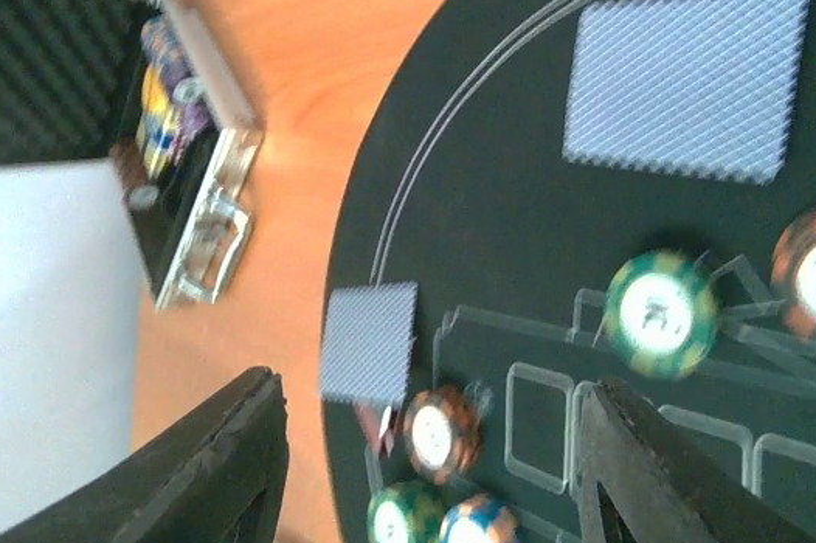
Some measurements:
<question>Would the green chip near <660, 320> go between two walls 1 inch apart?</question>
<answer>no</answer>
<question>Work out how far the green chip near <660, 320> is from the camera's viewpoint. In inches, please.</question>
<answer>8.4 inches</answer>
